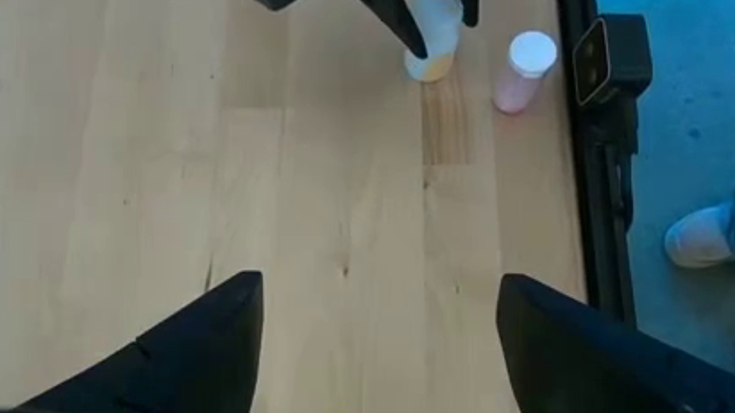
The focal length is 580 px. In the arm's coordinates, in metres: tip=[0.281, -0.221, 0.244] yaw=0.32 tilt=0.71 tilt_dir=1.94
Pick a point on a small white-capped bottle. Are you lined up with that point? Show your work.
Small white-capped bottle: at (437, 9)
Spot straight below the gripper: (363, 386)
Offset right in the picture ≈ 0.046 m
Offset up in the picture ≈ 0.210 m
Picture right, in the arm's axes = (cos(yaw), sin(yaw)) = (cos(0.32), sin(0.32)) = (0.949, 0.315)
Picture up, in the arm's axes = (-sin(yaw), cos(yaw)) = (-0.315, 0.949)
Move = offset right · picture right + offset up · picture up = 0.046 · (0.949, 0.315) + 0.210 · (-0.315, 0.949) = (-0.022, 0.214) m
Target = tip + move = (0.281, -0.221) + (-0.022, 0.214) = (0.259, -0.007) m
Distance to move = √((-0.022)² + 0.214²) = 0.215 m
Lined up (within 0.02 m)? 0.215 ≥ 0.02, so no
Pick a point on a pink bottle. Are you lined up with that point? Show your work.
Pink bottle: at (532, 56)
Spot straight below the gripper: (363, 386)
Offset right in the picture ≈ 0.098 m
Offset up in the picture ≈ 0.176 m
Picture right, in the arm's axes = (cos(yaw), sin(yaw)) = (cos(0.32), sin(0.32)) = (0.949, 0.315)
Picture up, in the arm's axes = (-sin(yaw), cos(yaw)) = (-0.315, 0.949)
Move = offset right · picture right + offset up · picture up = 0.098 · (0.949, 0.315) + 0.176 · (-0.315, 0.949) = (0.038, 0.198) m
Target = tip + move = (0.281, -0.221) + (0.038, 0.198) = (0.319, -0.023) m
Distance to move = √(0.038² + 0.198²) = 0.202 m
Lined up (within 0.02 m)? 0.202 ≥ 0.02, so no
